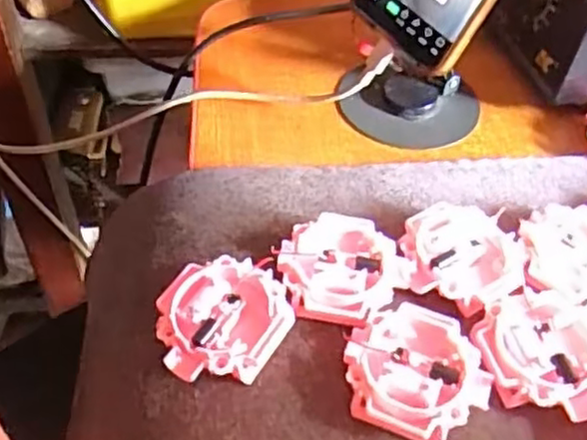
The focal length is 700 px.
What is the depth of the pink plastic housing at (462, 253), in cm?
31.8
